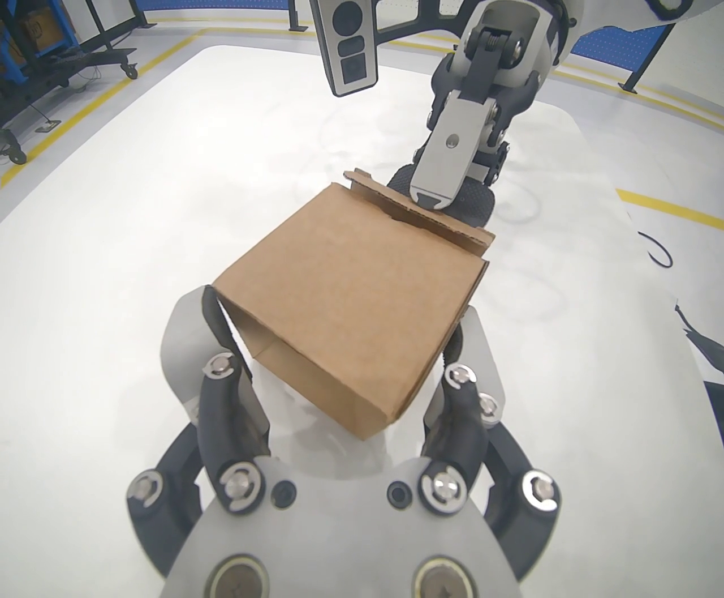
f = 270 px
- the point at (278,133) depth: 29.0 centimetres
- the point at (343,162) vs the point at (544,277) nearer: the point at (544,277)
- the point at (286,417) z-depth: 14.7 centimetres
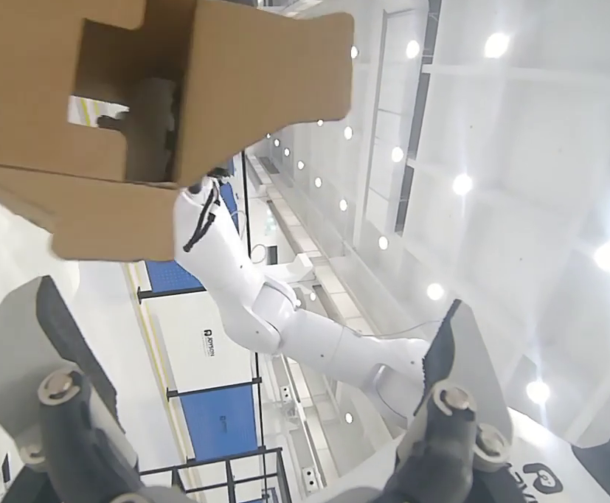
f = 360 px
- the point at (577,369) depth: 379.6 centimetres
- the point at (268,401) vs the point at (176,456) nearer: the point at (176,456)
- the point at (565,191) z-depth: 367.7 centimetres
